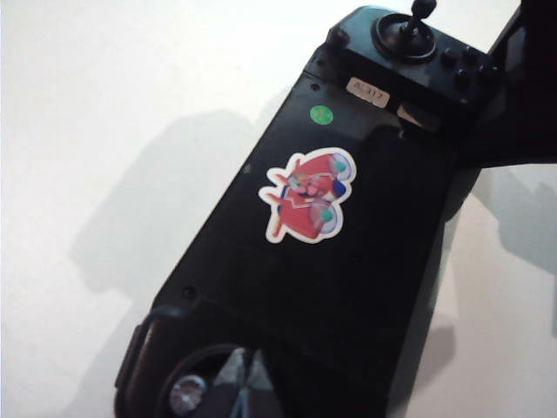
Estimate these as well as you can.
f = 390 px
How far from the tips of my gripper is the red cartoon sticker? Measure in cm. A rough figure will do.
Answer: It's 7 cm.
